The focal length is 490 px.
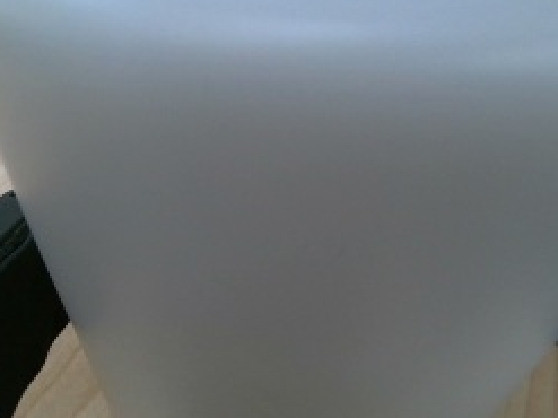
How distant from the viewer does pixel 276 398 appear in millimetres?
71

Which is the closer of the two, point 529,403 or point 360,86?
point 360,86

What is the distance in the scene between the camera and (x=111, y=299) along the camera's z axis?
6.7cm

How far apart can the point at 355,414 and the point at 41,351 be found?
51 millimetres

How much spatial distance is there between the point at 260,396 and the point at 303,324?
0.017 meters

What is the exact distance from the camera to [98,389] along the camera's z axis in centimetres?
13.4

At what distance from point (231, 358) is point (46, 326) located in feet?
0.115

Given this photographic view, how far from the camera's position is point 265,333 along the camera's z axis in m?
0.062

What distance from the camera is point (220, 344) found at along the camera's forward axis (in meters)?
0.065

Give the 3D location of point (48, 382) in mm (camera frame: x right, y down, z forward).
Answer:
(-64, 49, 134)

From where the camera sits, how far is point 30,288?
0.075 m

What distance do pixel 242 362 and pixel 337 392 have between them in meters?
0.014

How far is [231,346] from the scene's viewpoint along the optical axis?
6.4 cm

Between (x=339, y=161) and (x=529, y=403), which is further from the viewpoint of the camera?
(x=529, y=403)

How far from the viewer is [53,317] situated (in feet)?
0.268

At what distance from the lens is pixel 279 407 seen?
0.236ft

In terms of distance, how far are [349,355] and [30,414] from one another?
0.342ft

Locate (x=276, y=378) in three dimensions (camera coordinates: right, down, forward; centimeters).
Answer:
(0.0, 2.3, 6.8)

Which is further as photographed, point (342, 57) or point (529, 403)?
point (529, 403)

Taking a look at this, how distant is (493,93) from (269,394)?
49 millimetres

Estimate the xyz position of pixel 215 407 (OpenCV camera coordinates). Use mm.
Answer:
(-10, 30, 74)
